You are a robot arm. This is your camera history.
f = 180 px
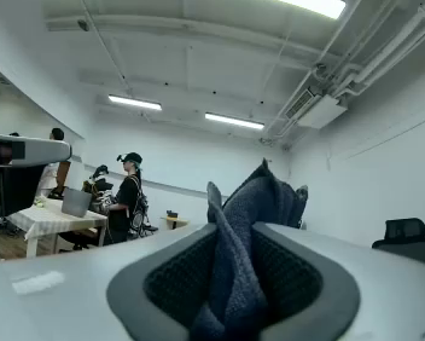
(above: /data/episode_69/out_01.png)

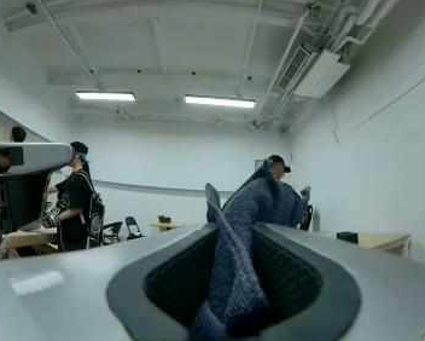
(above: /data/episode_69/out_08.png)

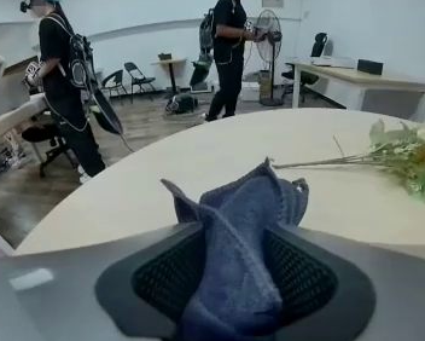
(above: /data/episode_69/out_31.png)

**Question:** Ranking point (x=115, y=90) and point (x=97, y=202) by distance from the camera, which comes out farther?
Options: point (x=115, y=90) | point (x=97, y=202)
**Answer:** point (x=115, y=90)

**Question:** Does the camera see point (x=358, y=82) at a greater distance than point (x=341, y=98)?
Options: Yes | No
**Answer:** No

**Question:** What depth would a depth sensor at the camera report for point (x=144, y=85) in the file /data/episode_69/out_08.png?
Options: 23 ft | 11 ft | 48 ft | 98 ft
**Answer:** 11 ft

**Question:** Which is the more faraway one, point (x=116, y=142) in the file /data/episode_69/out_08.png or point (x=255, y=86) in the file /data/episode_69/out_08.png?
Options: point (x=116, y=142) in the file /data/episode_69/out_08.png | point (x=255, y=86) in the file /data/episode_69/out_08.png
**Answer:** point (x=116, y=142) in the file /data/episode_69/out_08.png

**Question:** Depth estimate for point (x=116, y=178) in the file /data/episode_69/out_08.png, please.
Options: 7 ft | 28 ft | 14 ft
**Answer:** 14 ft

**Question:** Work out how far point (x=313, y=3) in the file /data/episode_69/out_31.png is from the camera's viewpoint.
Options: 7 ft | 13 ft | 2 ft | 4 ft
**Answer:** 7 ft

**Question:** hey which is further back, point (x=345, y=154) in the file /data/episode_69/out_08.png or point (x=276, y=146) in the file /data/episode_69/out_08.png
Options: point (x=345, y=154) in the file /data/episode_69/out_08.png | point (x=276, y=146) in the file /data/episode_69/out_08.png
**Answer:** point (x=276, y=146) in the file /data/episode_69/out_08.png

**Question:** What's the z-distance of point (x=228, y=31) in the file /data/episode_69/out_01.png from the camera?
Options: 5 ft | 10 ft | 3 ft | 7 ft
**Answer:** 7 ft

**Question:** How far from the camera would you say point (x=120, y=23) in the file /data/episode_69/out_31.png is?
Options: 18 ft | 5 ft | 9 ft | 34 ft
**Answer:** 9 ft

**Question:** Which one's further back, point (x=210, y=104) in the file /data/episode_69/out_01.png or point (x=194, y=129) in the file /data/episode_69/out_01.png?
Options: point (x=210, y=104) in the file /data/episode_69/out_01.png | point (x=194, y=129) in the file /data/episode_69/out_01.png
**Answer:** point (x=194, y=129) in the file /data/episode_69/out_01.png

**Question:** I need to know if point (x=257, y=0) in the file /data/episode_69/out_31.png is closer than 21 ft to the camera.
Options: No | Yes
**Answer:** Yes

